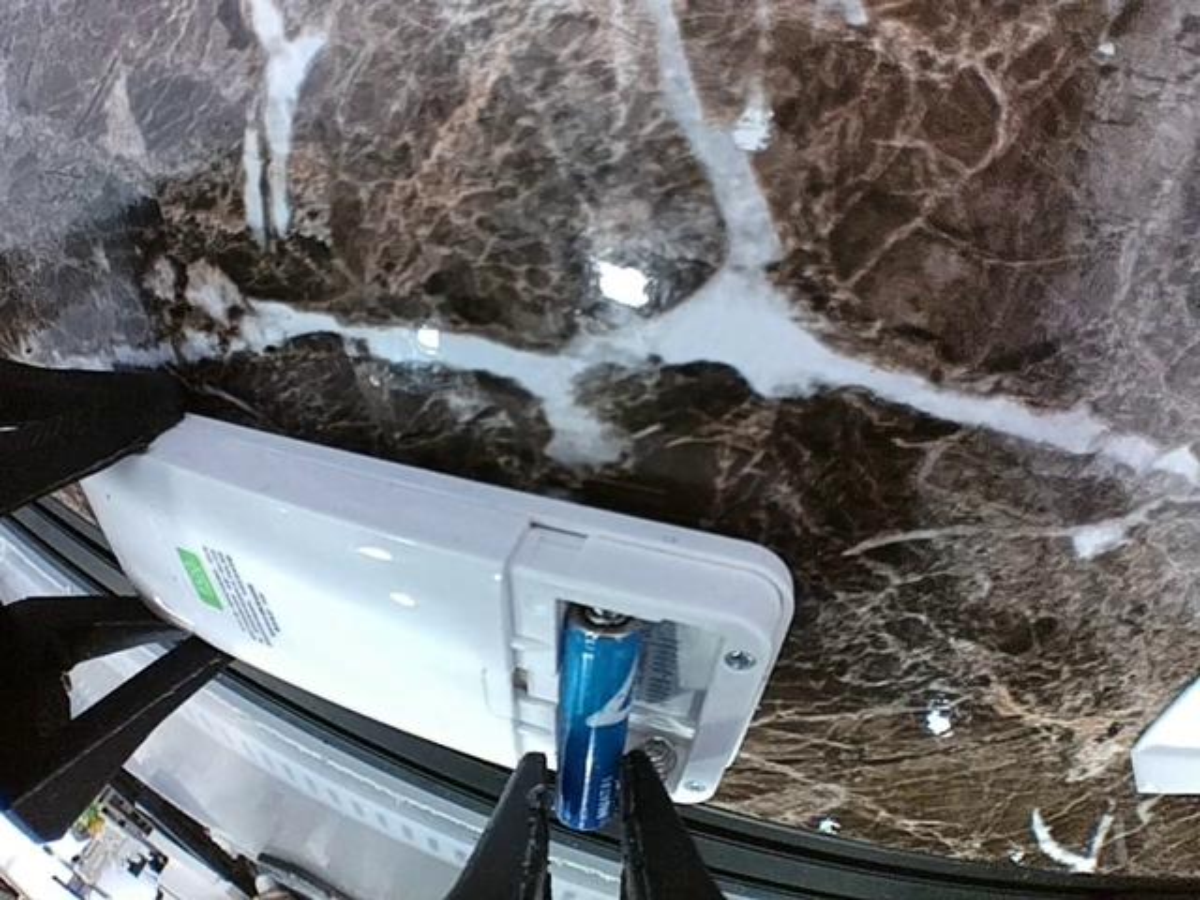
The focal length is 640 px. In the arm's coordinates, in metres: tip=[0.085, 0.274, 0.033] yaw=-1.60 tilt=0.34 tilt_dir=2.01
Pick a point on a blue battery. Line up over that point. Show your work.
Blue battery: at (602, 642)
Spot straight below the gripper: (622, 671)
Error right in the image ≈ 0.001 m
Error up in the image ≈ 0.030 m
Image right, in the arm's axes = (cos(yaw), sin(yaw)) = (cos(-1.60), sin(-1.60)) = (-0.029, -1.000)
Image up, in the arm's axes = (-sin(yaw), cos(yaw)) = (1.000, -0.029)
Move = error right × image right + error up × image up = 0.001 × (-0.029, -1.000) + 0.030 × (1.000, -0.029) = (0.030, -0.002) m
Goal = tip + move = (0.085, 0.274) + (0.030, -0.002) = (0.115, 0.272) m
Length of the move = √(0.030² + (-0.002)²) = 0.030 m
Lined up already (within 0.02 m)? 0.030 ≥ 0.02, so no
